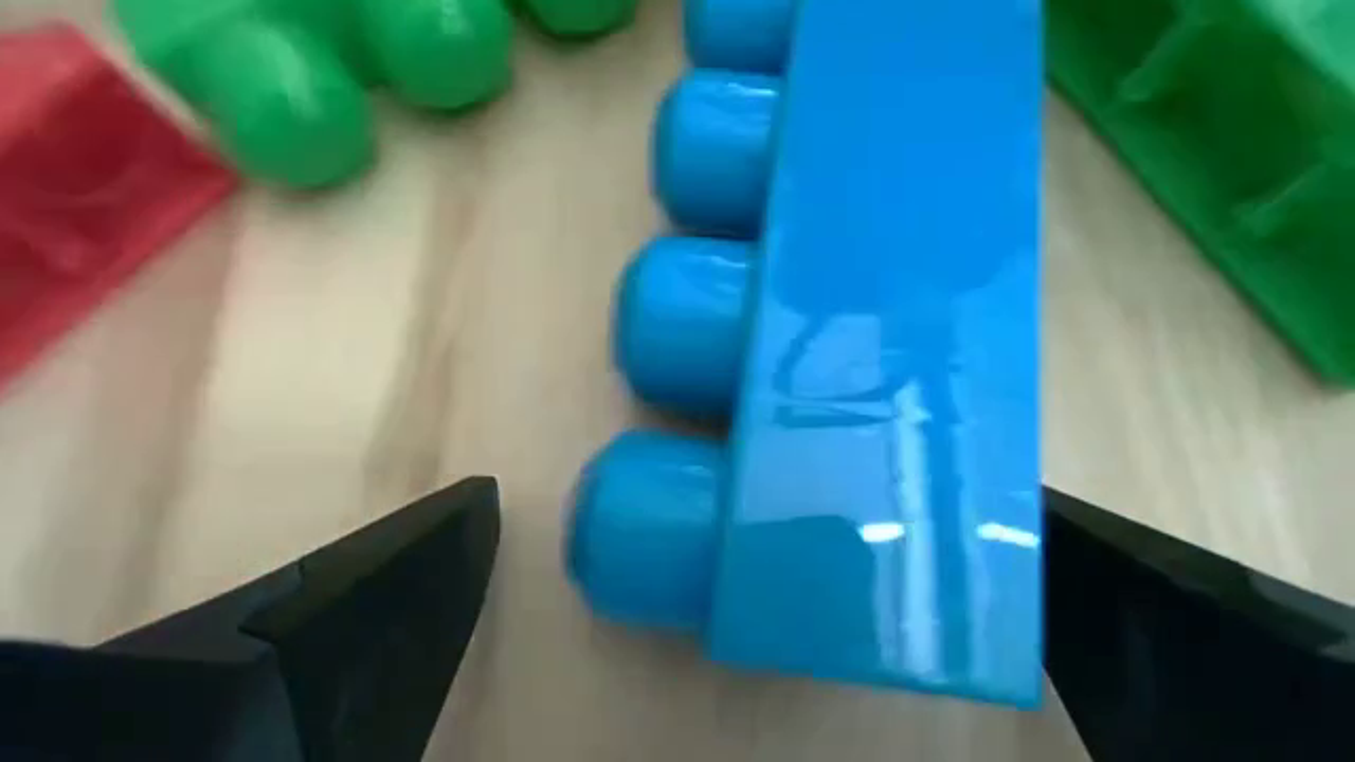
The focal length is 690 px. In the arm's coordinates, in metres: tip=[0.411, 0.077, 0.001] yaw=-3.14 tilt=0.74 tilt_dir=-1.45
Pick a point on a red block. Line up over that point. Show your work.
Red block: pixel (111, 180)
Where the gripper would land: (748, 502)
Offset right in the image: about -0.117 m
Offset up in the image: about 0.059 m
Image right, in the arm's axes = (cos(yaw), sin(yaw)) = (cos(-3.14), sin(-3.14)) = (-1.000, -0.002)
Image up, in the arm's axes = (-sin(yaw), cos(yaw)) = (0.002, -1.000)
Move = offset right * image right + offset up * image up = -0.117 * (-1.000, -0.002) + 0.059 * (0.002, -1.000) = (0.117, -0.059) m
Target = tip + move = (0.411, 0.077) + (0.117, -0.059) = (0.528, 0.018) m
Distance to move = sqrt(0.117^2 + (-0.059)^2) = 0.131 m
Already lined up (within 0.02 m)? 0.131 >= 0.02, so no
